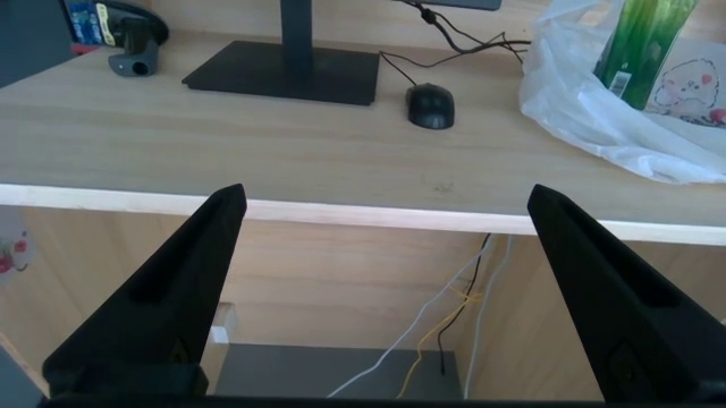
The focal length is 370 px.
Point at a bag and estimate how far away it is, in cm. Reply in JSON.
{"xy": [669, 149], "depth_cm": 31.5}
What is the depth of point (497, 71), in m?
0.550
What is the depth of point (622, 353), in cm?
8.4
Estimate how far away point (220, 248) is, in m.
0.109
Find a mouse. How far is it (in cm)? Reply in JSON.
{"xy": [429, 98], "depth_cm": 38.1}
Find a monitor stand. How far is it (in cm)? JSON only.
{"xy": [288, 69], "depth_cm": 46.4}
